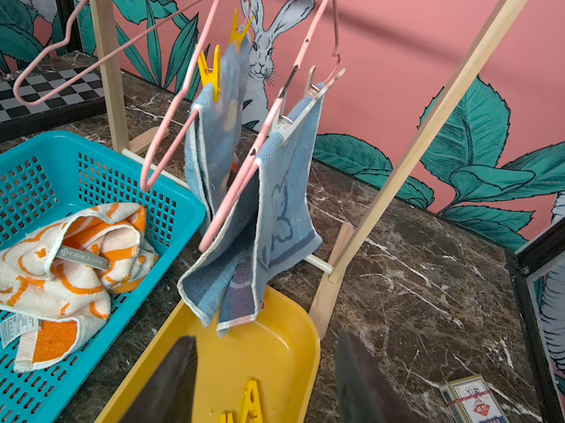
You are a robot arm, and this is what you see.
Operator: Suppose the clothespin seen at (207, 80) gets carried past the white tag seen at (19, 323) to its far side. Would it go left or right across the image?
a) left
b) right
Robot: a) left
Operator: If you reflected this image in a mirror held along its bottom edge, would the reflection show the clothespin to the left or right of the white tag seen at (19, 323)?
a) left
b) right
Robot: b) right
Operator: Which half of the photo should I crop off to remove the part of the orange-patterned towel seen at (28, 282), left or right?
a) right
b) left
Robot: b) left
Operator: Suppose a sheet of paper hides the photo's right half. Would most of the orange-patterned towel seen at (28, 282) be hidden?
a) no
b) yes
Robot: a) no
Operator: If this image loads line by line from the top down, which of the clothespin or the white tag seen at (19, 323) appears on screen first?
a) the clothespin
b) the white tag
Robot: a) the clothespin
Operator: If this photo were rotated 180 degrees, which would then sit nearer the top edge, the white tag seen at (19, 323) or the clothespin?
a) the white tag
b) the clothespin
Robot: a) the white tag
